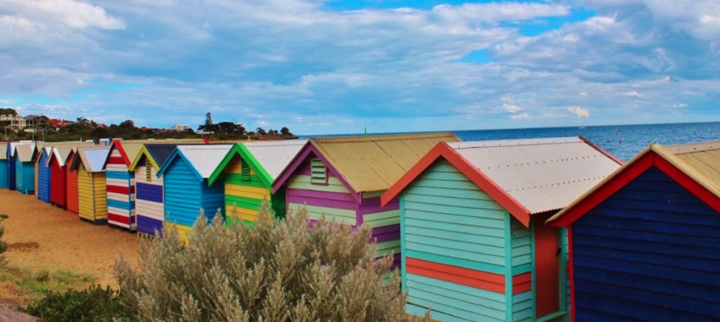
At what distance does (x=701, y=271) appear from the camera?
297 inches

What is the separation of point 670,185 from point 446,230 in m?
4.55

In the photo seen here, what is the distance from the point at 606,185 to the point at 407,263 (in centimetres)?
508

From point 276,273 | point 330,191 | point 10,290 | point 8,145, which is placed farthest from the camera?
point 8,145

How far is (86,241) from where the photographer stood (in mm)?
23469

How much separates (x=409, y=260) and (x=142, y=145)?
1448 centimetres

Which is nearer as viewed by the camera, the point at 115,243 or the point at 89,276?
the point at 89,276

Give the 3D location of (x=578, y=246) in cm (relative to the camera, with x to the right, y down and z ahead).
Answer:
(331, 130, 877)

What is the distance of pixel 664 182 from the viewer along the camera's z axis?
25.7 ft

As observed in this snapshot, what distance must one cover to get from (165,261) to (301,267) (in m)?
1.46

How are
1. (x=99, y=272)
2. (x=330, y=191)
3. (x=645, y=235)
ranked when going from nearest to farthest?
(x=645, y=235)
(x=330, y=191)
(x=99, y=272)

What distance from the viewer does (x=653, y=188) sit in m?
7.96

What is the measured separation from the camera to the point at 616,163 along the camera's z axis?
14.0m

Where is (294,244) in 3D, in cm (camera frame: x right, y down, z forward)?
(-68, 87, 602)

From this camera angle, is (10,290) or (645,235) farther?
(10,290)

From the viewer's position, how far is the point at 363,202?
13.2m

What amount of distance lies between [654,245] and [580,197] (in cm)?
117

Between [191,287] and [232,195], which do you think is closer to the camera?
[191,287]

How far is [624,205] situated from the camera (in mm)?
8242

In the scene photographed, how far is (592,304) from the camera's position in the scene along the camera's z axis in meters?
8.59

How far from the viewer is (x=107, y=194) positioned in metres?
27.1

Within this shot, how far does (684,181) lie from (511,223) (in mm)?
3261

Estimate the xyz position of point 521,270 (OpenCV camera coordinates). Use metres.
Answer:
(2.94, 1.99, 10.50)
